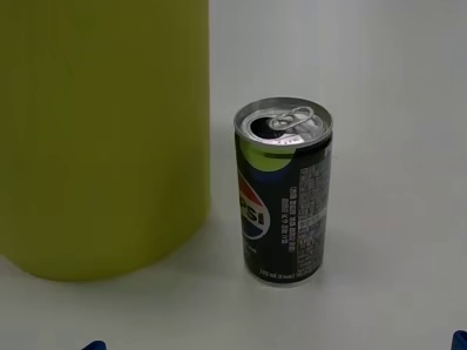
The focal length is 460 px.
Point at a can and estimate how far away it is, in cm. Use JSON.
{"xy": [283, 189], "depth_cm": 23.9}
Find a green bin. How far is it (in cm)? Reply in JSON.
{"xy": [105, 52], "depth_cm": 20.6}
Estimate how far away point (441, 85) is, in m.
0.499
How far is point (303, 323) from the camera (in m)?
0.266
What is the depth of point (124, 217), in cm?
27.2
